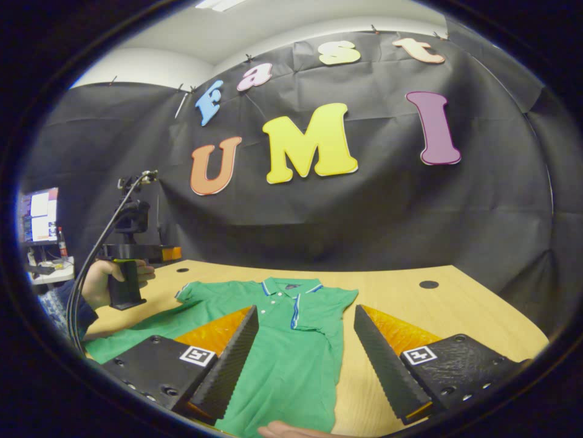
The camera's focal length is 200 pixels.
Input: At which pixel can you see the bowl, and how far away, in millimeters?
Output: not in this picture
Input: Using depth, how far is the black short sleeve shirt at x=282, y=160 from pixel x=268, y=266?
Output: not in view
